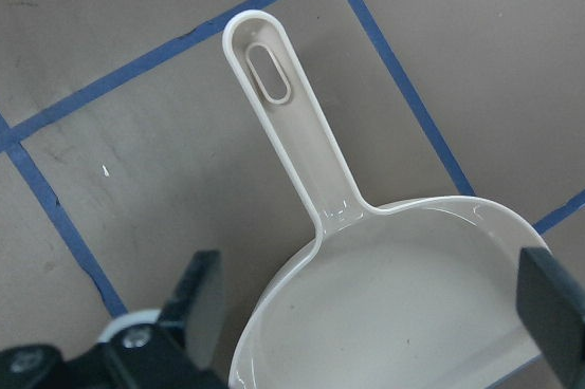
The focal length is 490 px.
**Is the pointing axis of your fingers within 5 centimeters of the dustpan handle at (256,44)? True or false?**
False.

